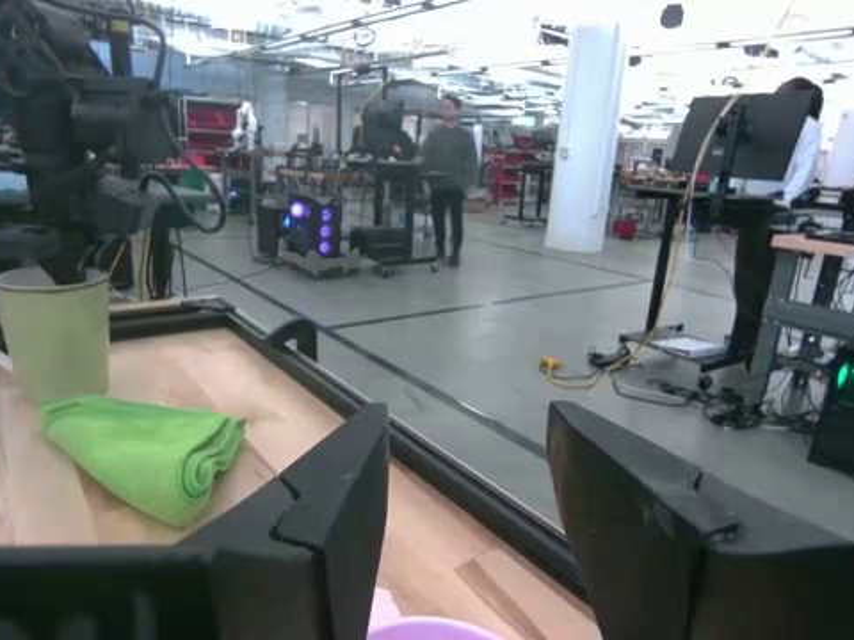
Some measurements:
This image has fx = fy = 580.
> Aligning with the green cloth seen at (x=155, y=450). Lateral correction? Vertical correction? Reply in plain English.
Shift it 0.199 m left and 0.180 m down.
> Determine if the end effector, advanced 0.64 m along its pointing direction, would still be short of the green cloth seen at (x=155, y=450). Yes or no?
no
